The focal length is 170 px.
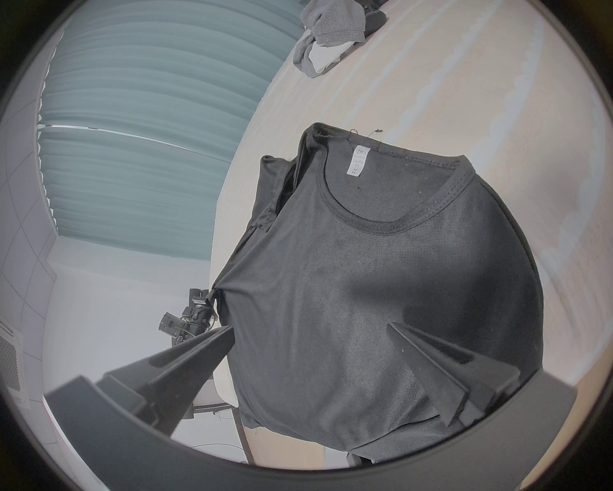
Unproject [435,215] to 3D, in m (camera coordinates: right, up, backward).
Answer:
(0.086, 0.020, -0.091)

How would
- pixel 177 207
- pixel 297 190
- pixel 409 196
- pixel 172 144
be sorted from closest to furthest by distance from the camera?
pixel 409 196, pixel 297 190, pixel 172 144, pixel 177 207

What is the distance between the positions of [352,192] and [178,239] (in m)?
2.468

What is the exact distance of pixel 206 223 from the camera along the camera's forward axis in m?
1.882

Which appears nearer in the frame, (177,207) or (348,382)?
(348,382)

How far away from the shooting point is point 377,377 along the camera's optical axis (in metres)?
0.102

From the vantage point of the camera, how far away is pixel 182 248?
6.615 ft

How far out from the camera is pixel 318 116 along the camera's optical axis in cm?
22.8

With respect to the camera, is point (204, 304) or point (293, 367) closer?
point (293, 367)

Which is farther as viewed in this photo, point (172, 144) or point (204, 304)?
point (172, 144)

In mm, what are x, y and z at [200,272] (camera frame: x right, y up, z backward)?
(-1591, -407, -2219)

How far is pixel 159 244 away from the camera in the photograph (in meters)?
1.785

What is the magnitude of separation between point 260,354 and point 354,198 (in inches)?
11.34

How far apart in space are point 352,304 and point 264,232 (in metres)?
0.217

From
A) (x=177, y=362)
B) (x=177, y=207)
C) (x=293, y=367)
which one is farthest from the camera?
(x=177, y=207)

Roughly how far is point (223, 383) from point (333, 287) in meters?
0.649

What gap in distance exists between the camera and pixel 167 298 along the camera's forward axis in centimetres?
174.8

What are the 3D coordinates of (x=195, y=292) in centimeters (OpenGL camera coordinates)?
(-149.9, -63.2, -195.5)

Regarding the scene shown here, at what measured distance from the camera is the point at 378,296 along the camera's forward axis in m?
0.119

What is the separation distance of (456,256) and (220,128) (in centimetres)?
165.7

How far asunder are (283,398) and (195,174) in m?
1.820

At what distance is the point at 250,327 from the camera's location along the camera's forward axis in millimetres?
301

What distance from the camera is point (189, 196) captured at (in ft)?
4.970
